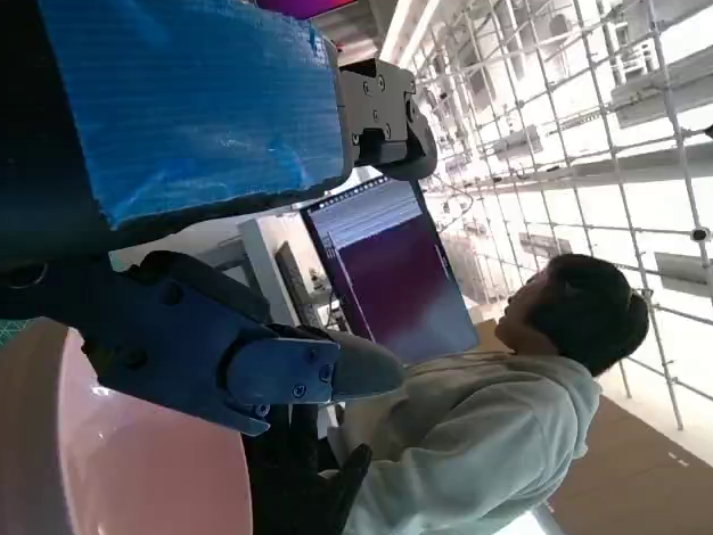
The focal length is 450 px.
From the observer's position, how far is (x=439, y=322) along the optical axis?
1325mm

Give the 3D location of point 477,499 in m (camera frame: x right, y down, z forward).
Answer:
(0.158, 0.303, 0.578)

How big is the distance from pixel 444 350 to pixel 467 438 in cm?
72.0

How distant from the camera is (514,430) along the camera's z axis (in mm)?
617

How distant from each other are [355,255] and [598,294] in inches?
26.14

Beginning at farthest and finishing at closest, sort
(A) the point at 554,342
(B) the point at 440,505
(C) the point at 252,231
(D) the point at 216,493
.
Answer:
(C) the point at 252,231, (A) the point at 554,342, (B) the point at 440,505, (D) the point at 216,493

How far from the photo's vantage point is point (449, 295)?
1.32 meters

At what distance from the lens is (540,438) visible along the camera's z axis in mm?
622

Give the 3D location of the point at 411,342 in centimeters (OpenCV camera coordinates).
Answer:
(16.4, 22.1, 132.7)

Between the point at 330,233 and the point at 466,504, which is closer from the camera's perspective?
the point at 466,504

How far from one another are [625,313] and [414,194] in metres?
0.66

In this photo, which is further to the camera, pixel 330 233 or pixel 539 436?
pixel 330 233

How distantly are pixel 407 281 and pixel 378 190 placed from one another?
0.28 metres

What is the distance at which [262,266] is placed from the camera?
112.8 cm

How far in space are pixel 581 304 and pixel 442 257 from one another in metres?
0.54

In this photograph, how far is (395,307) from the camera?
1.32m

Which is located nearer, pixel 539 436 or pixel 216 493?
pixel 216 493

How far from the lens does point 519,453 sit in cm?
60.9

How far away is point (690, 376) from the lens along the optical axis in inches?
117.53

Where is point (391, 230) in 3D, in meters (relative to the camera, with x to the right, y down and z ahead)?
(0.100, -0.106, 1.288)

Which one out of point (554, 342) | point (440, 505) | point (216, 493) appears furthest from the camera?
point (554, 342)

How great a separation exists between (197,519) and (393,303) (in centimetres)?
103.5

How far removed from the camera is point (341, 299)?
1304 mm
